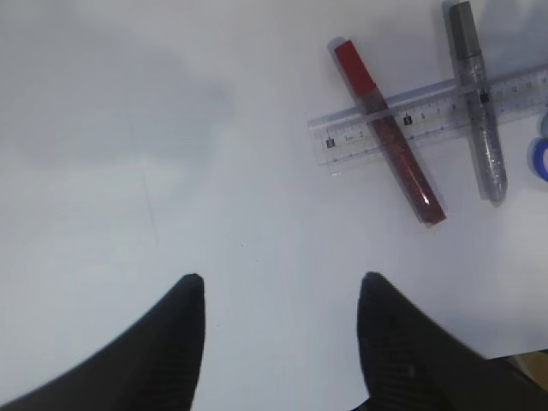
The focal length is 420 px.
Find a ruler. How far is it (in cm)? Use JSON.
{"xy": [431, 113], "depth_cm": 26.9}
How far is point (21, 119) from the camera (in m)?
0.250
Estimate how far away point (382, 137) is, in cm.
26.2
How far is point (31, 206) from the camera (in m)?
0.257
